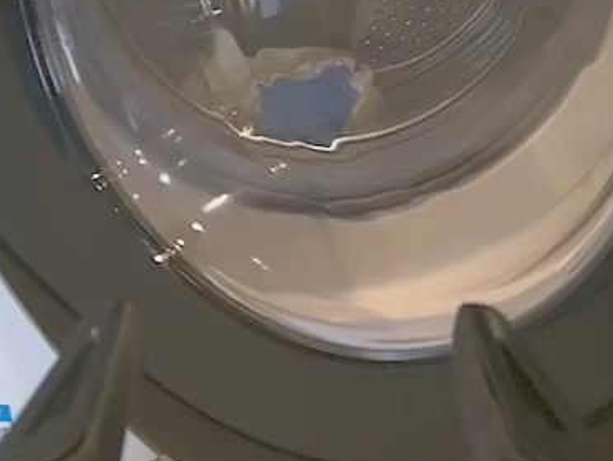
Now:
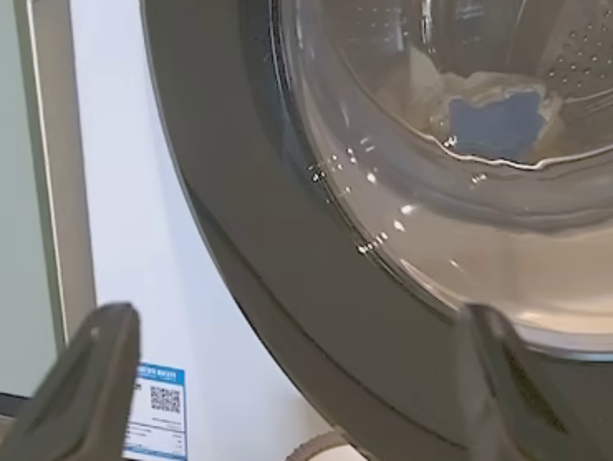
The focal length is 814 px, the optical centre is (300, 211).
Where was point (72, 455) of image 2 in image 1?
on the gripper
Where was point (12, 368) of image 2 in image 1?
out of view
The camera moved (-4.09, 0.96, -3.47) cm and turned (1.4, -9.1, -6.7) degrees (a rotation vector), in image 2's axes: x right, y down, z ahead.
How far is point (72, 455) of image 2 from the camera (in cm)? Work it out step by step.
Same point in image 1: it moves with the camera, so can't triangulate
Depth ≈ 7.8 cm
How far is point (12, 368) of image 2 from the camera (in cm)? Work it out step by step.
Same point in image 1: out of view, so can't triangulate
Depth ≈ 70.9 cm
